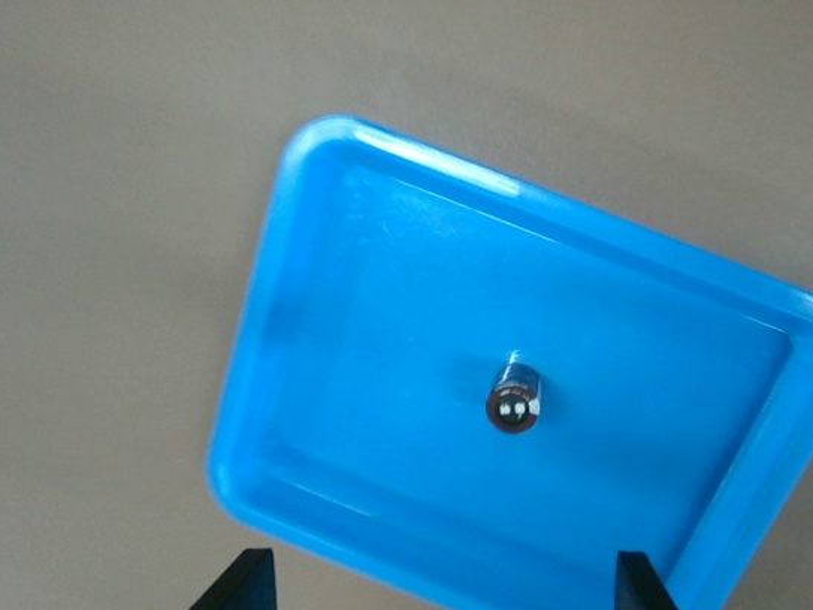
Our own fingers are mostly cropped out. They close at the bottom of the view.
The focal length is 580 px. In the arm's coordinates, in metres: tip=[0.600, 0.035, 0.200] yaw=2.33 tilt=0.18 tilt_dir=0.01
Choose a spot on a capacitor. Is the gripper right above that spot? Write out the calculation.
Capacitor: at (514, 402)
Spot straight below the gripper: (497, 415)
Error right in the image ≈ 0.008 m
Error up in the image ≈ 0.007 m
Image right, in the arm's axes = (cos(yaw), sin(yaw)) = (cos(2.33), sin(2.33)) = (-0.688, 0.725)
Image up, in the arm's axes = (-sin(yaw), cos(yaw)) = (-0.725, -0.688)
Move = error right · image right + error up · image up = 0.008 · (-0.688, 0.725) + 0.007 · (-0.725, -0.688) = (-0.011, 0.001) m
New position = tip + move = (0.600, 0.035) + (-0.011, 0.001) = (0.589, 0.036) m
Distance to move = √((-0.011)² + 0.001²) = 0.011 m
Lined up (within 0.02 m)? 0.011 < 0.02, so yes
